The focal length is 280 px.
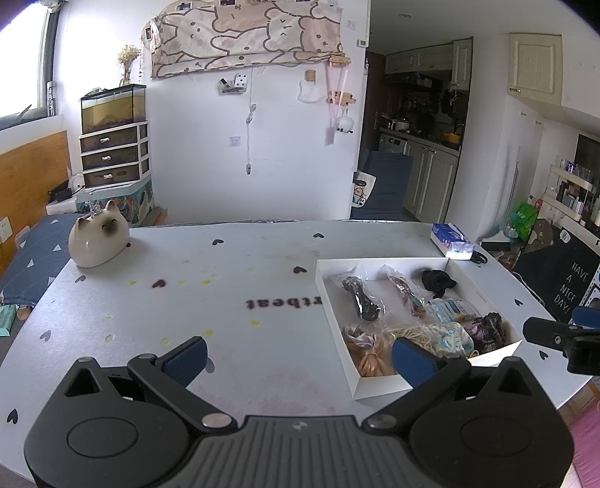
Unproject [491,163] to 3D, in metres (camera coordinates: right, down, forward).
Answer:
(1.410, -0.812, 1.580)

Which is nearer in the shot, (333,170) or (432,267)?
(432,267)

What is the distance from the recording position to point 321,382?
36.3cm

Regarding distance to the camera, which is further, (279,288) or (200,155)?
(200,155)

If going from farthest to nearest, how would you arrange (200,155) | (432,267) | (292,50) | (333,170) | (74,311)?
(333,170) > (200,155) > (292,50) > (432,267) > (74,311)

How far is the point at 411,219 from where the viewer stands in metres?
2.73

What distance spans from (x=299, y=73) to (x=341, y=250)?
1.09 metres

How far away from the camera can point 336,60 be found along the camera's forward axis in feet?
3.63

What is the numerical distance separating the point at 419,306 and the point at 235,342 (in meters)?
0.33

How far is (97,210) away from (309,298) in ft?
1.80

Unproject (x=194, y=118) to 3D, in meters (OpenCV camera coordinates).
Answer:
(-0.544, -0.807, 1.218)

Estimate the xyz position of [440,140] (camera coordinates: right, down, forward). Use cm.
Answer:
(137.4, -129.6, 224.5)

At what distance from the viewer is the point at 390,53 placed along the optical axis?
2.60m

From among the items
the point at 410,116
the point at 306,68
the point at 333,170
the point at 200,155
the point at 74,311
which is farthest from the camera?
the point at 410,116

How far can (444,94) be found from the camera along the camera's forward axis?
7.879ft

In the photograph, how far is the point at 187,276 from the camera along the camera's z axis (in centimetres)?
54.3

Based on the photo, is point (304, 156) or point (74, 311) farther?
point (304, 156)

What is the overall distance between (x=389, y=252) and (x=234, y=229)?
409 millimetres

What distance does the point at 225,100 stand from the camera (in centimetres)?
118.9

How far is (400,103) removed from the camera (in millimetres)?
3148

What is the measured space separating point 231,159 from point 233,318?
3.895 feet

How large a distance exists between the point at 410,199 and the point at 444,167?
2.173ft

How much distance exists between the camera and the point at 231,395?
1.100ft
